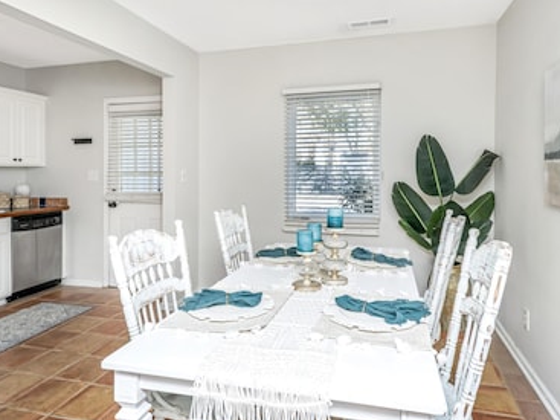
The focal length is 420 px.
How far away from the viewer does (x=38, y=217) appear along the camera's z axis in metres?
4.45

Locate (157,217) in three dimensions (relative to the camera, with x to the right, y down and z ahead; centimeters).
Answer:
(-137, 7, 466)

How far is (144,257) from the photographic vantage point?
1861mm

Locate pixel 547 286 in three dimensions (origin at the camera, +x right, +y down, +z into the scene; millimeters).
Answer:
(1526, 426, 2443)

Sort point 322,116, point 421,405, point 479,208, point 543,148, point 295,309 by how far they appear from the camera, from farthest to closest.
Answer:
point 322,116, point 479,208, point 543,148, point 295,309, point 421,405

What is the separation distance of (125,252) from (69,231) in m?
3.62

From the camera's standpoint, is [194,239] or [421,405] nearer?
[421,405]

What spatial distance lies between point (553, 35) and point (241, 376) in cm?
243

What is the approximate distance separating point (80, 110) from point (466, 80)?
4117 mm

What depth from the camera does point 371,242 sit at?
395 cm

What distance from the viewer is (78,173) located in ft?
15.7

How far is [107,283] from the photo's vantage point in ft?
15.8

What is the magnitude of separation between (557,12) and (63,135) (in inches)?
190

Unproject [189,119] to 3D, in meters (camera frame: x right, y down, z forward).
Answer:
(-0.93, -0.94, 4.19)

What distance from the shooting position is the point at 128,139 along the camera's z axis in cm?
466

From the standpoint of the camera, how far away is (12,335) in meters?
3.40

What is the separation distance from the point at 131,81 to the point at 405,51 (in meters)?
2.94

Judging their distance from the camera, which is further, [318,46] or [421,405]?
[318,46]

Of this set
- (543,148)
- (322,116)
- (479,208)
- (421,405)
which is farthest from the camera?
(322,116)

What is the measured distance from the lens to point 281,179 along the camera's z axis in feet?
13.6

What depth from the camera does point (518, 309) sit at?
296 centimetres

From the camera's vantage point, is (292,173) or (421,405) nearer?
(421,405)

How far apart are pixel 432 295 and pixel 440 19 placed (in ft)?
8.01
